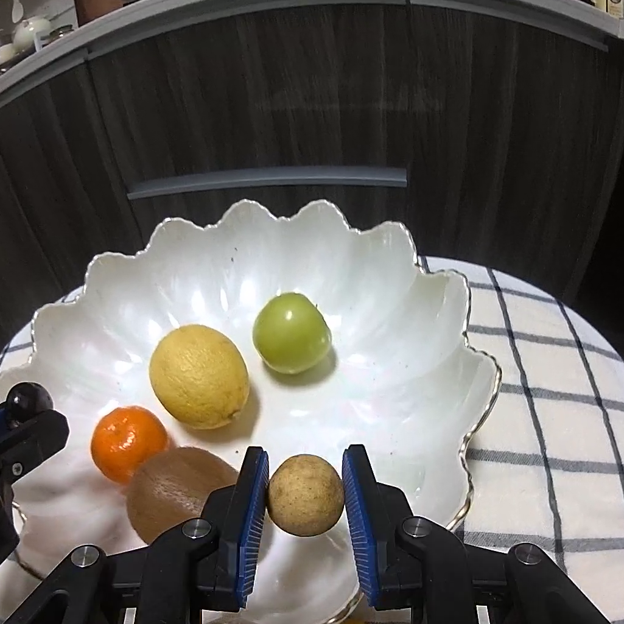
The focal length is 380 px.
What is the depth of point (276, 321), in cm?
21.6
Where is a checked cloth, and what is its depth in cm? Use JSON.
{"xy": [566, 402], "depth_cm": 21.4}
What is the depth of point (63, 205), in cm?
75.3
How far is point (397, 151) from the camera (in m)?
0.578
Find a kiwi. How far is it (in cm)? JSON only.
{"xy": [176, 490], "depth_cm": 14.7}
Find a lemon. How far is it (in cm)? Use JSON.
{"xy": [199, 377], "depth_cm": 18.9}
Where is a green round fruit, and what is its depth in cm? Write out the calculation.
Location: (292, 332)
Endpoints: (270, 299), (310, 369)
Size in pixels = sqrt((310 - 270)**2 + (369 - 299)**2) = 81 px
Real size ~ 4.7 cm
Depth = focal length * real size / size in pixels = 380 * 4.7 / 81 = 22.0 cm
